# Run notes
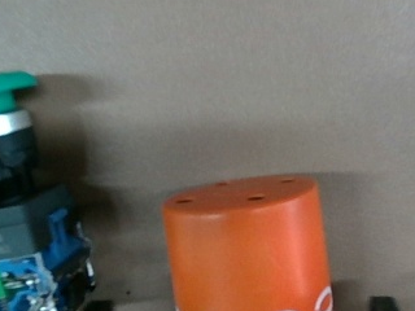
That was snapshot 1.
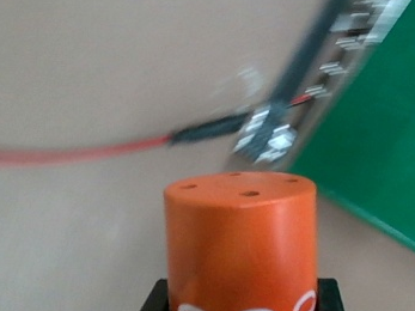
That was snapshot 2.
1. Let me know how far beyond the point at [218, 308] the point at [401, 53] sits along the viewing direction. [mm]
92
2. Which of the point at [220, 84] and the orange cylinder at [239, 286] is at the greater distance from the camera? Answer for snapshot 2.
point at [220, 84]
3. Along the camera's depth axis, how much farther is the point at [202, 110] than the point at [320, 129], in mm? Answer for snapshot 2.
70
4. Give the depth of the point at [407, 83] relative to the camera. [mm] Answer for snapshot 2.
216
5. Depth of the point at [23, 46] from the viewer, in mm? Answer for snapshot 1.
175
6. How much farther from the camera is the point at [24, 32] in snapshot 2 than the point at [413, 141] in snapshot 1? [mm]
130
